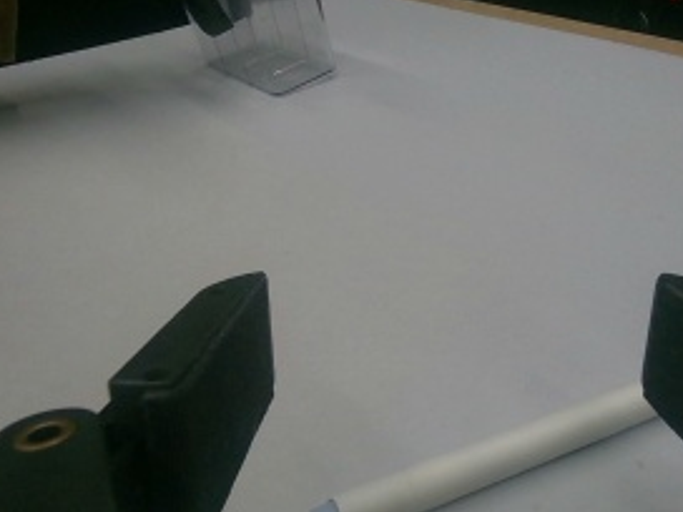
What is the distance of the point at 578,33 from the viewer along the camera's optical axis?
524 millimetres

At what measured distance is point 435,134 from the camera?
349 millimetres

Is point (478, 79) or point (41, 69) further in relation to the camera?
point (41, 69)

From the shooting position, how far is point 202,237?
0.283 meters

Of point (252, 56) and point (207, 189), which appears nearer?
point (207, 189)

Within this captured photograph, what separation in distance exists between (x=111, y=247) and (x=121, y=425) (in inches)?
9.37

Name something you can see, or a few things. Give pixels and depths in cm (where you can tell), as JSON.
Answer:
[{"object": "clear box", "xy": [269, 26]}, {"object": "tube", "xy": [495, 465], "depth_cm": 15.3}]

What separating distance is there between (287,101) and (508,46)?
20.8cm

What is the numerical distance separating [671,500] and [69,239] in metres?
0.288

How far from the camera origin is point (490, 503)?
0.151 meters

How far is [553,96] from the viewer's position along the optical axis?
37.9cm

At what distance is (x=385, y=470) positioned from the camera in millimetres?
165

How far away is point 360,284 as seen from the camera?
238mm

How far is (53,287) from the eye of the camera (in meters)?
0.264

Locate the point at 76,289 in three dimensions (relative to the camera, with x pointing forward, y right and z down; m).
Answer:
(0.259, -0.119, 0.016)

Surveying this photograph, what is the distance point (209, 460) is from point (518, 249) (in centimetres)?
20.1

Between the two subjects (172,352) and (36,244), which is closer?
(172,352)

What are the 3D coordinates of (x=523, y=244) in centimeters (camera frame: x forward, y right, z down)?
(24.6, 8.5, -0.5)
